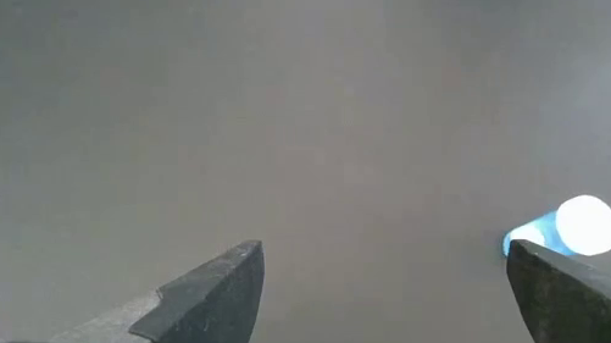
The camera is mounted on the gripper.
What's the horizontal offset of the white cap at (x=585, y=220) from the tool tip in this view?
From here, 101mm right.
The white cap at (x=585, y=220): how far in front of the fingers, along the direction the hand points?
Approximately 71mm.
